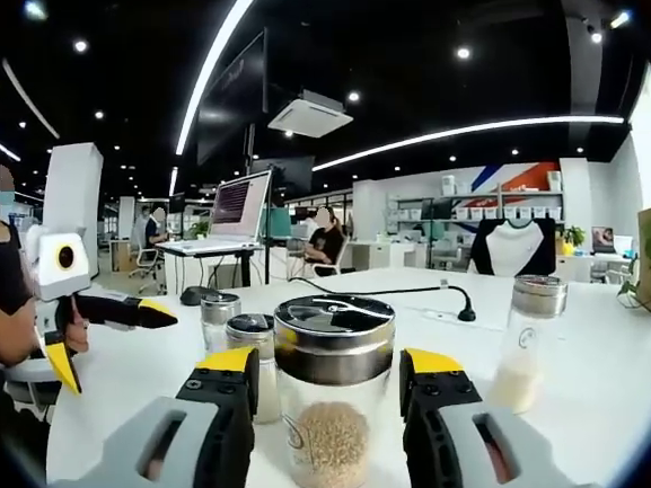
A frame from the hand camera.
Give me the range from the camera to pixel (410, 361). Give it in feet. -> 0.3 ft
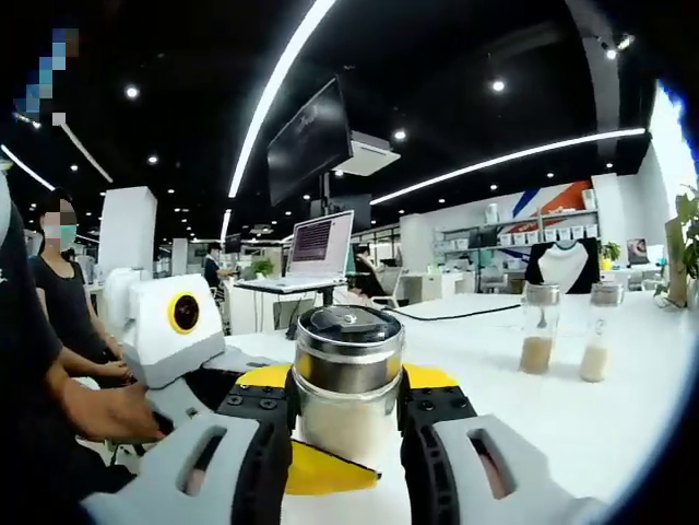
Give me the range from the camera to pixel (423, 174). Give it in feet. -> 14.4 ft
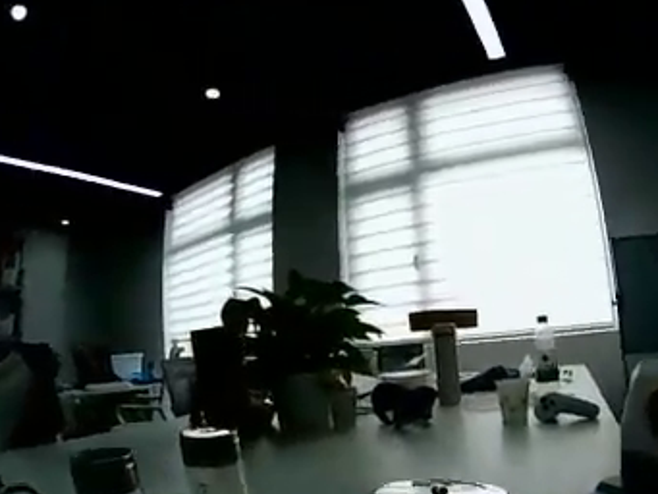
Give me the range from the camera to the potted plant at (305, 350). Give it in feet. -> 2.9 ft
